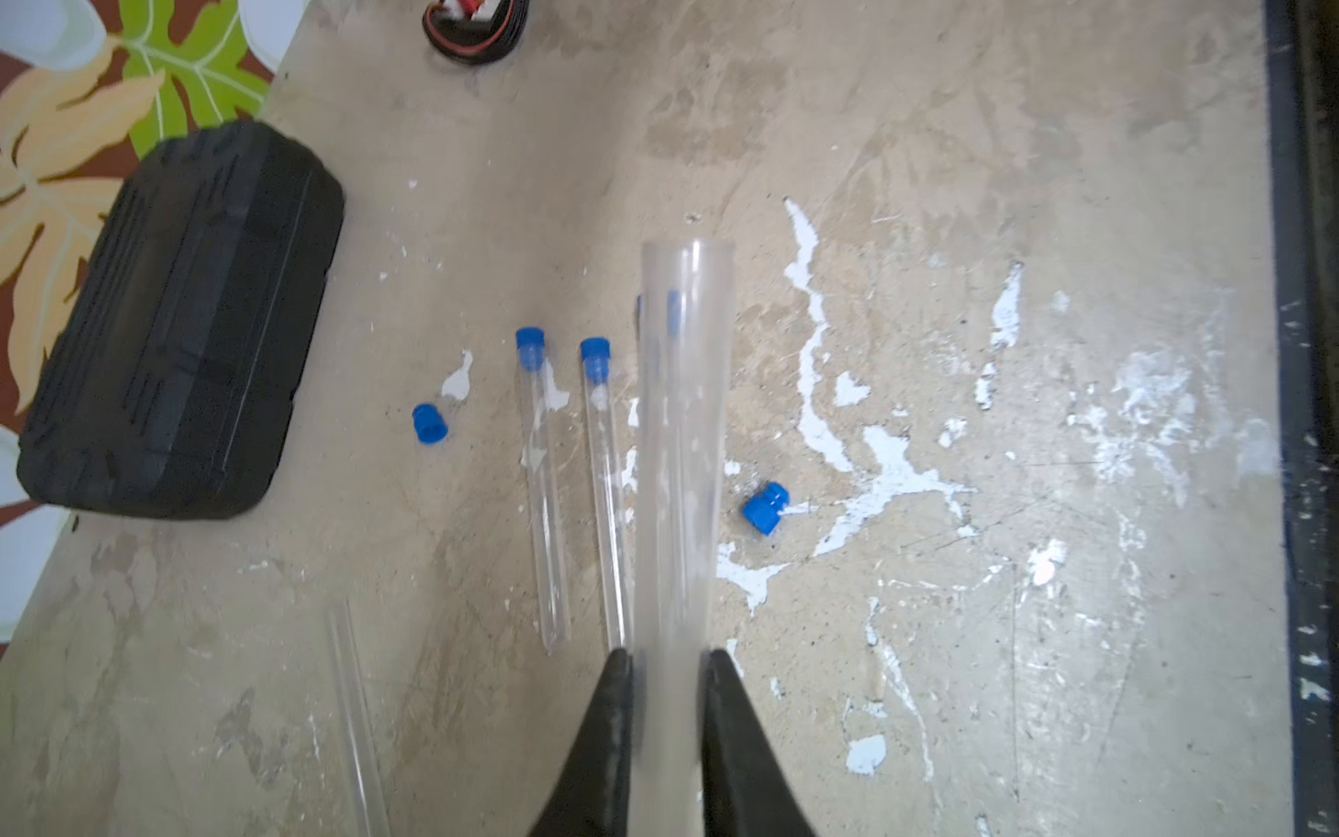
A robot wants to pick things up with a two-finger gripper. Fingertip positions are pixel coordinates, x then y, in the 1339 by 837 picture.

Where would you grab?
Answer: [[739, 480], [802, 537]]

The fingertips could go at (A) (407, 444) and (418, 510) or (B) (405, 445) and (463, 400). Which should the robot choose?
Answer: B

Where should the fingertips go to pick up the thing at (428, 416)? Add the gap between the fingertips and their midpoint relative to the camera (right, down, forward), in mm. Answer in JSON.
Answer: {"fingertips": [[411, 438], [462, 411]], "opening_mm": 37, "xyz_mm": [-139, 7, 283]}

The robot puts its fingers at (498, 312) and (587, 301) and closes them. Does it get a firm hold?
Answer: No

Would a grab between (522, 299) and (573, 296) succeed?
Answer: No

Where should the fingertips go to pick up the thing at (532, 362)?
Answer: [[510, 352], [562, 354]]

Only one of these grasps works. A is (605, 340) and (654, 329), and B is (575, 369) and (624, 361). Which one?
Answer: B

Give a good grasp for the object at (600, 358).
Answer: [[570, 367], [631, 365]]

